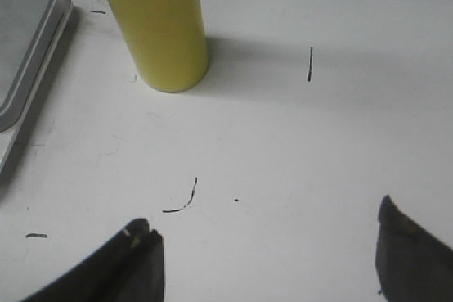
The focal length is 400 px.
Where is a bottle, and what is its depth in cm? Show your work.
Pixel: (156, 18)
Edge pixels: (117, 22), (200, 9)
Apparent span = sqrt((200 - 117)**2 + (22 - 9)**2) = 84 px
Actual span ~ 5.8 cm
Distance from the camera = focal length * actual span / apparent span = 400 * 5.8 / 84 = 27.6 cm
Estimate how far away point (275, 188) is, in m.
0.32
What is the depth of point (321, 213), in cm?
30.9
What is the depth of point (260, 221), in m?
0.31
